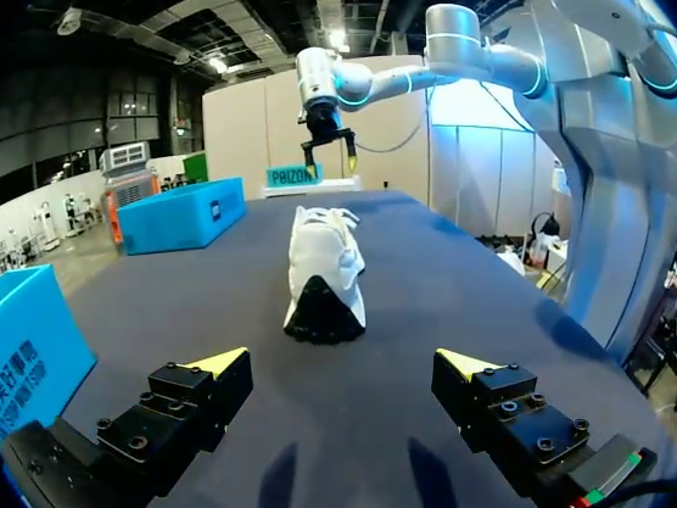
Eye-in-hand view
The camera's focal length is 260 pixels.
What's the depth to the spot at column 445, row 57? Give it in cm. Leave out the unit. 38.3
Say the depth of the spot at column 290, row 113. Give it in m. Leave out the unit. 2.268
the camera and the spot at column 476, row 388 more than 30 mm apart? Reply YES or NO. YES
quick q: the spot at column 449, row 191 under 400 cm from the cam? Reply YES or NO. YES
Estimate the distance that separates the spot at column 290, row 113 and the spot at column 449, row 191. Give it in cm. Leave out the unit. 174.0
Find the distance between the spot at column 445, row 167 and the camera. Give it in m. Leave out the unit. 2.158
